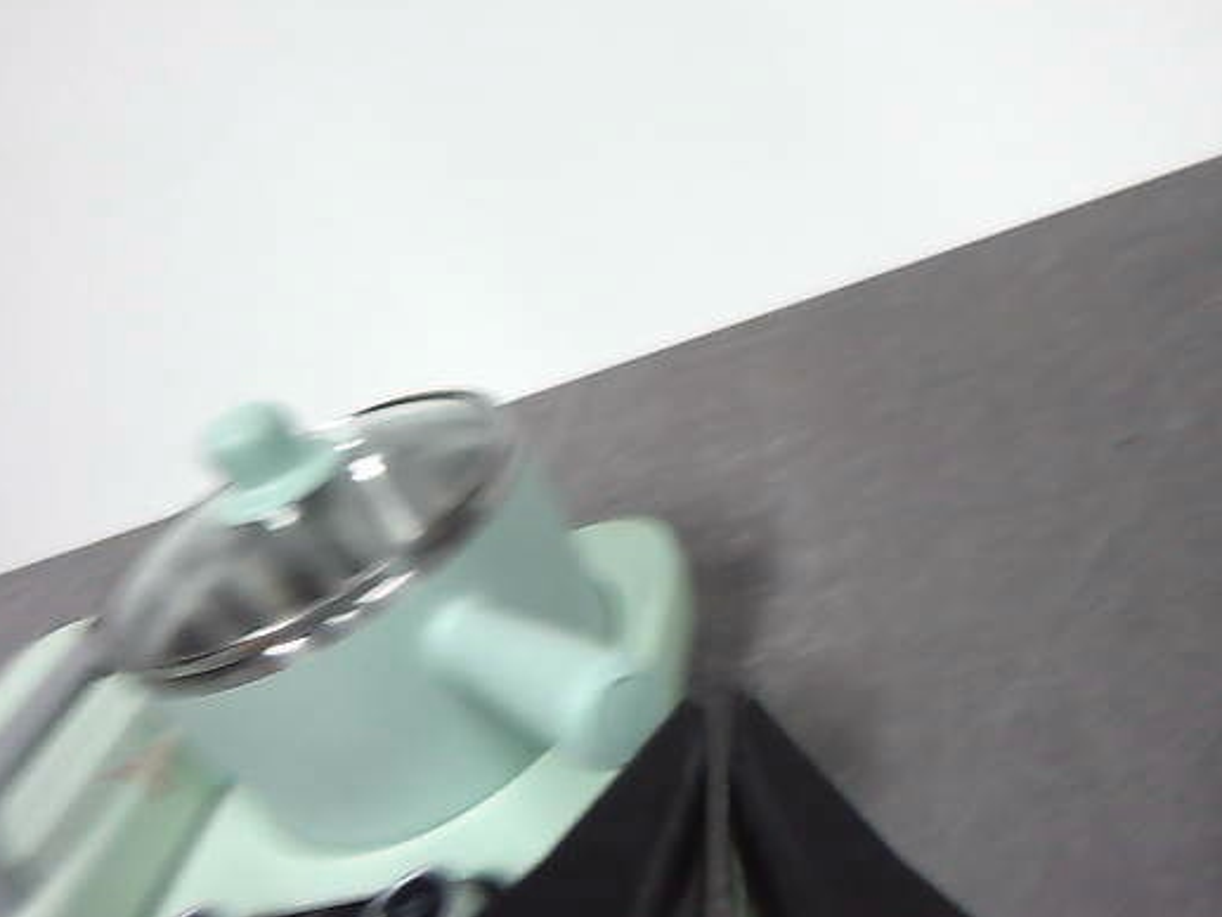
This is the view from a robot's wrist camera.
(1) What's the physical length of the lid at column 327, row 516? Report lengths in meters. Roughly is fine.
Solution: 0.15m
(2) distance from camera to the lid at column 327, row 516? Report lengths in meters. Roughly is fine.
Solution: 0.37m
